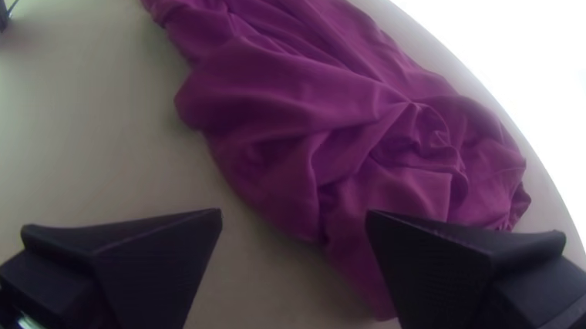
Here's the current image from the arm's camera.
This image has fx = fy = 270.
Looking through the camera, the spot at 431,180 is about 0.14 meters away.
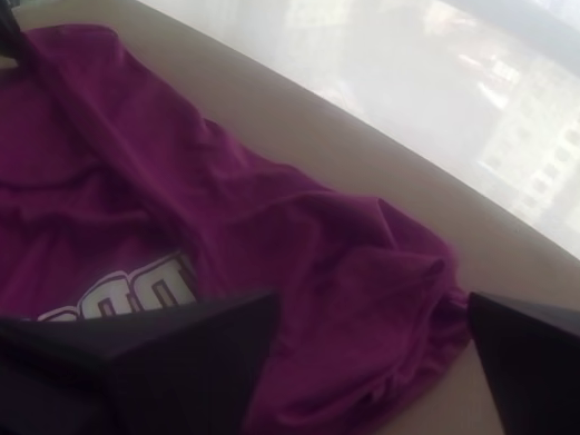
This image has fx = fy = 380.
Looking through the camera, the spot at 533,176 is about 0.50 meters away.
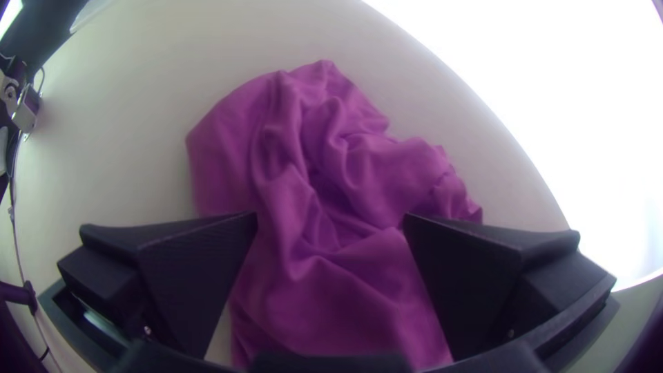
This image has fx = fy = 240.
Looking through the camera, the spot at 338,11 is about 0.32 meters away.
